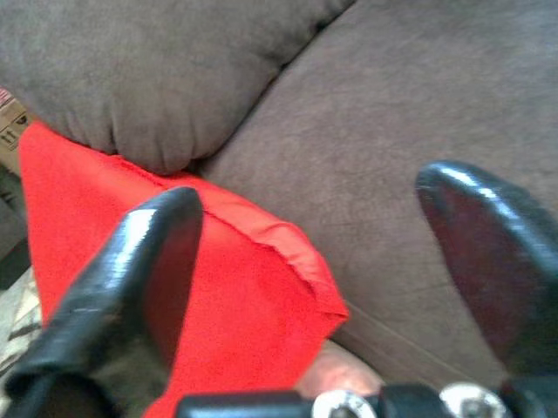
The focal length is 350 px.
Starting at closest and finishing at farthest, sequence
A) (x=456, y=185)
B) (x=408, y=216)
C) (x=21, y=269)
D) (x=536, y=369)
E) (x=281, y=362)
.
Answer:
1. (x=536, y=369)
2. (x=456, y=185)
3. (x=281, y=362)
4. (x=408, y=216)
5. (x=21, y=269)

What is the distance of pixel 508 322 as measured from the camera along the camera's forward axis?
6.9cm

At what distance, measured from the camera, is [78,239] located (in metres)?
0.263

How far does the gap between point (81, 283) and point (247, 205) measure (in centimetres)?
13.6

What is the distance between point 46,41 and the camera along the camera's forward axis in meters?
0.246

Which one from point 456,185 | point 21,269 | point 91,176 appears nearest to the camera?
point 456,185

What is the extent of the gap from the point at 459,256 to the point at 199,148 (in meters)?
0.240

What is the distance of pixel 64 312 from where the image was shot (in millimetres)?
58

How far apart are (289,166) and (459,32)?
16.5cm

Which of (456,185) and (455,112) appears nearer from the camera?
(456,185)

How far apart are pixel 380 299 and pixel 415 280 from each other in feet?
0.091

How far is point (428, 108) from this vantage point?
0.242m

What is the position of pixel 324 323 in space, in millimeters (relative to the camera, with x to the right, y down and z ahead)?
(18, 47, 137)

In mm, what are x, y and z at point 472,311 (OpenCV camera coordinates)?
(44, 24, 79)

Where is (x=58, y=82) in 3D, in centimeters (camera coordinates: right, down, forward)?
(-15.6, -8.7, 24.9)

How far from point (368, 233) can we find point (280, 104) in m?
0.135

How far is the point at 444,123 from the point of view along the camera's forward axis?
23.2 cm

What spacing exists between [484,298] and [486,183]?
0.025 metres

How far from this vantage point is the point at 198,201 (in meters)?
0.094

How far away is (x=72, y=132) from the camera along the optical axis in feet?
0.890

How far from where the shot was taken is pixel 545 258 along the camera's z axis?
0.199ft

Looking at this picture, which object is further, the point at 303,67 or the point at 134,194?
the point at 303,67

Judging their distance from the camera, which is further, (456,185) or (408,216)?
(408,216)
